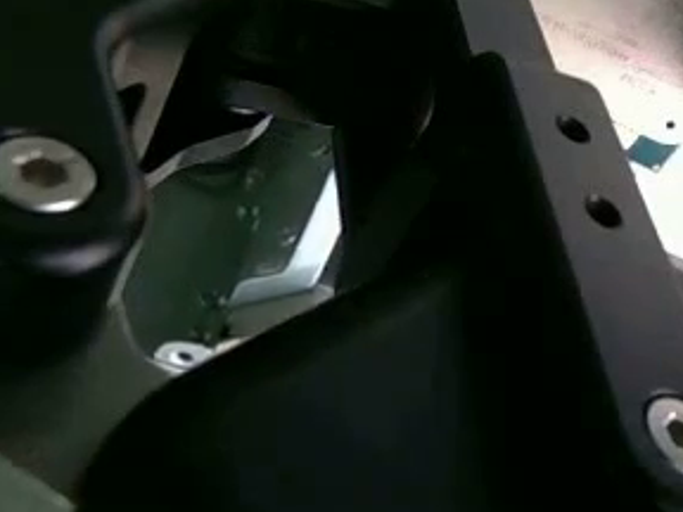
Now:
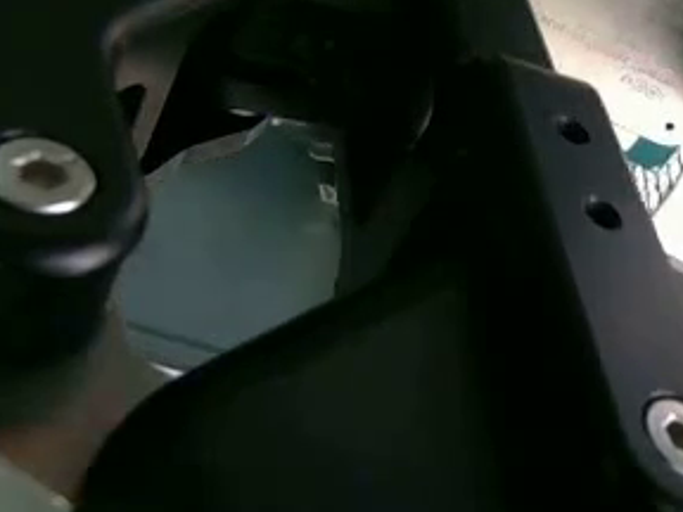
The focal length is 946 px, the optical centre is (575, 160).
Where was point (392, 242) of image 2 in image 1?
on the gripper
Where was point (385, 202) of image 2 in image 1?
on the gripper
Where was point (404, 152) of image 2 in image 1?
on the gripper
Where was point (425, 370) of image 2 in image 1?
on the gripper
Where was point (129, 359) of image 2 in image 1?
on the gripper
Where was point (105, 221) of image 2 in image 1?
on the gripper
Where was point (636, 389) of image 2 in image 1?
on the gripper
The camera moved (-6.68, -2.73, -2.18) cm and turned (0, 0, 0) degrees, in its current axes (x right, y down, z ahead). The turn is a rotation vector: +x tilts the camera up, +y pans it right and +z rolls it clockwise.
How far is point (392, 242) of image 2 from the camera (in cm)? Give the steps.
Match in image 1: it moves with the camera, so can't triangulate
Estimated depth ≈ 10.0 cm
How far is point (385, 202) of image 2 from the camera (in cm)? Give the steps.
Match in image 1: it moves with the camera, so can't triangulate
Estimated depth ≈ 10.5 cm
